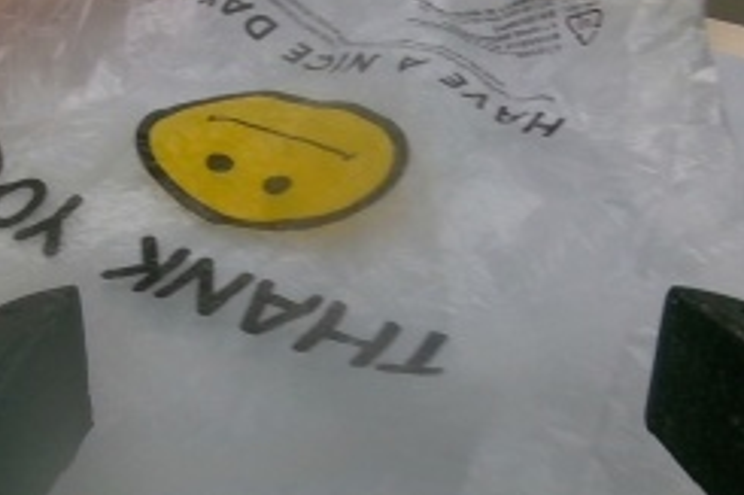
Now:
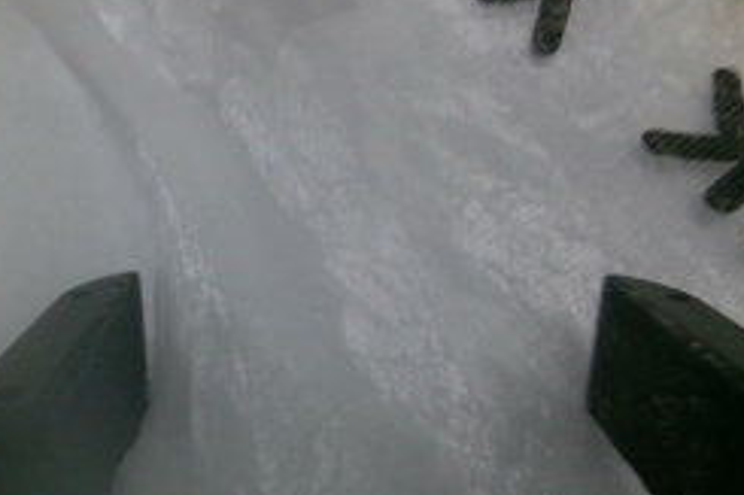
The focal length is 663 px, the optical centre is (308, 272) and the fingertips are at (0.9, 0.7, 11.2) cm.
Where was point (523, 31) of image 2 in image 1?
[39, 247]
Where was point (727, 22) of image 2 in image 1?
[149, 213]
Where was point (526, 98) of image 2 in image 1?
[40, 277]
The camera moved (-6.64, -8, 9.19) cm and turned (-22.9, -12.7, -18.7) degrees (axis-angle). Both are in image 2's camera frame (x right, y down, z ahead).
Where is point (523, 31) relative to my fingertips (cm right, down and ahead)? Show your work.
In image 1: (39, 247)
Lens distortion: small
With the camera's turn undone = (39, 247) rotated by (22.9, 12.7, 18.7) degrees = (244, -94)
Parallax in x = 244 - 523 = -279 px
Pixels from centre = 244 - 308 = -64 px
Depth = (focal length * move right - pixels from centre * move ahead) / parallax = (663 * (-6.64) - (-64) * 9.19) / (-279) = (-4402.32 - (-588.16)) / (-279) = -3814.16 / (-279) = 13.7 cm
Right of the camera = (x - centre x) * depth / focal length = (523 - 308) * 13.7 / 663 = 4.4 cm
Down from the camera = (y - centre y) * depth / focal length = (31 - 272) * 13.7 / 663 = -5.0 cm
From the fingertips = (right, down, depth) - fingertips = (4.4, -5.0, 13.7) - (0.9, 0.7, 11.2) = (3.5, -5.7, 2.5) cm
If I closed now, would that point be between the fingertips? no
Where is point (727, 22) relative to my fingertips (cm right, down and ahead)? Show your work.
In image 1: (149, 213)
Lens distortion: small
With the camera's turn undone = (149, 213) rotated by (22.9, 12.7, 18.7) degrees = (364, -102)
Parallax in x = 364 - 727 = -363 px
Pixels from centre = 364 - 308 = 56 px
Depth = (focal length * move right - pixels from centre * move ahead) / parallax = (663 * (-6.64) - 56 * 9.19) / (-363) = (-4402.32 - 514.64) / (-363) = -4916.96 / (-363) = 13.5 cm
Right of the camera = (x - centre x) * depth / focal length = (727 - 308) * 13.5 / 663 = 8.5 cm
Down from the camera = (y - centre y) * depth / focal length = (22 - 272) * 13.5 / 663 = -5.1 cm
From the fingertips = (right, down, depth) - fingertips = (8.5, -5.1, 13.5) - (0.9, 0.7, 11.2) = (7.6, -5.8, 2.3) cm
If I closed now, would that point be between the fingertips? no
